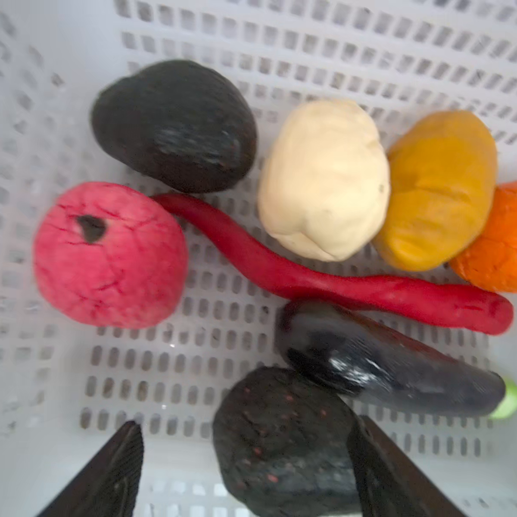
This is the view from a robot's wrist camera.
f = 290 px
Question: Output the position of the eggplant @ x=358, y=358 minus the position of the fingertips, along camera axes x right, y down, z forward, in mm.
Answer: (56, -11, 48)

